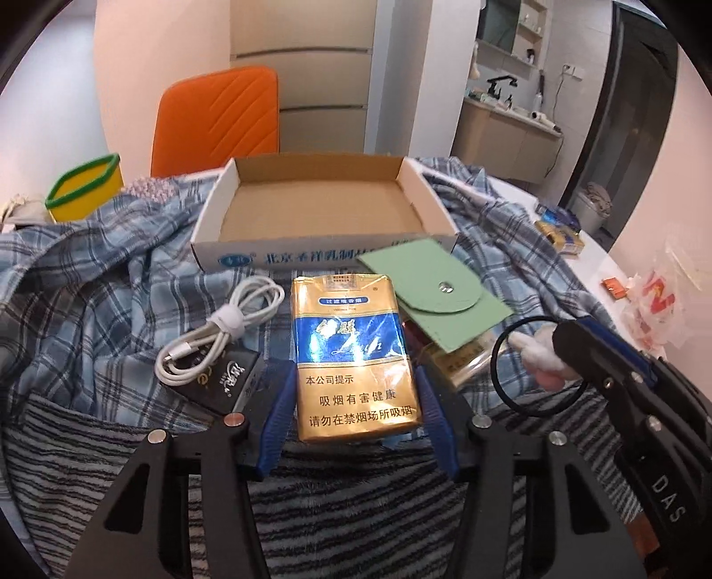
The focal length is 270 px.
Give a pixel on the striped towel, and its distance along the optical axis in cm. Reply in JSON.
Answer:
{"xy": [356, 511], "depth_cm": 10.0}

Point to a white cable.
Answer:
[222, 329]

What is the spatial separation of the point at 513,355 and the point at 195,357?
0.238 meters

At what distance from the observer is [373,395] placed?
0.111m

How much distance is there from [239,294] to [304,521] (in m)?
0.154

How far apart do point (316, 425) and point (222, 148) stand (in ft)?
2.099

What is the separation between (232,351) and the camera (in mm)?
160

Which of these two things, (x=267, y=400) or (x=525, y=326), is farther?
(x=525, y=326)

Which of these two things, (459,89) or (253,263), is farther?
(459,89)

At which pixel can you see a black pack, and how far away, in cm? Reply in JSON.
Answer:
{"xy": [222, 379], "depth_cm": 14.7}

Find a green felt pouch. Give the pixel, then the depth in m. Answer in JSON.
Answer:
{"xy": [438, 292], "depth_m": 0.166}

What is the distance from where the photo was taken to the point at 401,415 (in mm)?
107

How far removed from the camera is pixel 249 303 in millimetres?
198

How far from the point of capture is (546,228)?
0.313 meters

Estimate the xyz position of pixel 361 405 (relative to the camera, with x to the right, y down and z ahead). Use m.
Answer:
(0.003, 0.045, 0.108)

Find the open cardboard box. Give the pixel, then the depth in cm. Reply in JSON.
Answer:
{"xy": [321, 209], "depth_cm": 30.6}

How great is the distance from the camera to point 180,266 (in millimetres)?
237

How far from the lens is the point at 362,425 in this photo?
10.3 centimetres

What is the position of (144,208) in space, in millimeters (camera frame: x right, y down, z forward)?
(-277, -117, 267)

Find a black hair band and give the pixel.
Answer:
(494, 361)

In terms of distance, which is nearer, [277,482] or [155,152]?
[277,482]

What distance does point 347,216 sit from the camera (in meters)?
0.303

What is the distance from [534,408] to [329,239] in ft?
0.660
